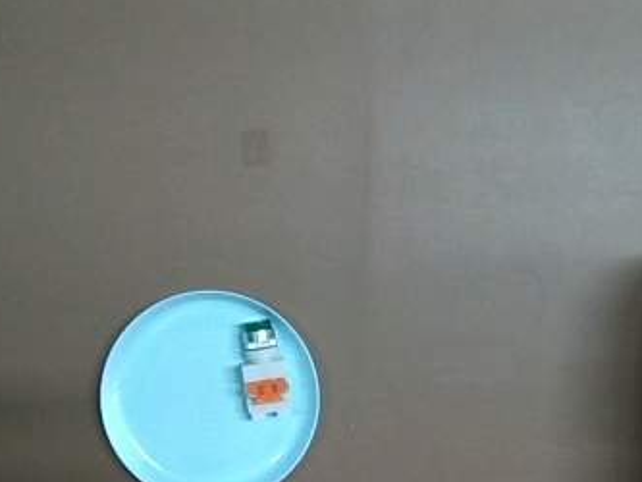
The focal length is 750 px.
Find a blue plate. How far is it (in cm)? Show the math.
Location: (174, 419)
Opposite edges: (99, 399), (321, 399)
Size in pixels = 321 - 99 = 222 px
Actual size ≈ 18.7 cm
Distance = focal length * actual size / size in pixels = 750 * 18.7 / 222 = 63.2 cm
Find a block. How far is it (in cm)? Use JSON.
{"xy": [265, 374], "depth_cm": 61.5}
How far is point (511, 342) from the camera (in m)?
0.647
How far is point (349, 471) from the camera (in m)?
0.655
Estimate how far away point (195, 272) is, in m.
0.634
